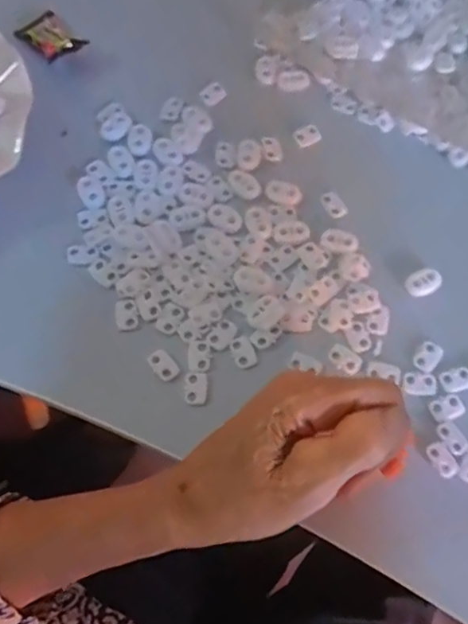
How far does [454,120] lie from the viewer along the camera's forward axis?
14.66 inches

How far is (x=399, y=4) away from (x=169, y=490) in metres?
0.359

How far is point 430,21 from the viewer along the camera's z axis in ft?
1.292

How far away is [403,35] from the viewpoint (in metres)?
0.393

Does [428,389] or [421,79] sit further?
[421,79]

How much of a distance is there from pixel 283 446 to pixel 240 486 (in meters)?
0.024

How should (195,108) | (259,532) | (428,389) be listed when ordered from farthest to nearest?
(195,108) → (428,389) → (259,532)

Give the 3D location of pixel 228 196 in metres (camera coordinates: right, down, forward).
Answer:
(-0.004, -0.072, 0.355)

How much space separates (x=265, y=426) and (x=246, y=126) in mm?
223

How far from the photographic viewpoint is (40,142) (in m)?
0.360

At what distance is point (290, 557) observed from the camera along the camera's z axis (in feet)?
1.424

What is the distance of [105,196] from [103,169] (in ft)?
0.067

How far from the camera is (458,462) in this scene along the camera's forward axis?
28.9 cm

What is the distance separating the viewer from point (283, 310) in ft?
1.038

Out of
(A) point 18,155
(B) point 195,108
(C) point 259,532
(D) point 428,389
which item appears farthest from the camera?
(B) point 195,108

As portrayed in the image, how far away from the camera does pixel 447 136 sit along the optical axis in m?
0.372

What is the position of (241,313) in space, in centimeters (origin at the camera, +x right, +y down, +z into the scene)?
(0.4, 0.1, 32.3)

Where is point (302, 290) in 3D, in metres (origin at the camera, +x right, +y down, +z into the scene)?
(0.040, -0.013, 0.328)

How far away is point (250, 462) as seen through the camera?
22.8 centimetres

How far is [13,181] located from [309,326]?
7.64 inches

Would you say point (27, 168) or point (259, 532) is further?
point (27, 168)

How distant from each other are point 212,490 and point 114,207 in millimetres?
193
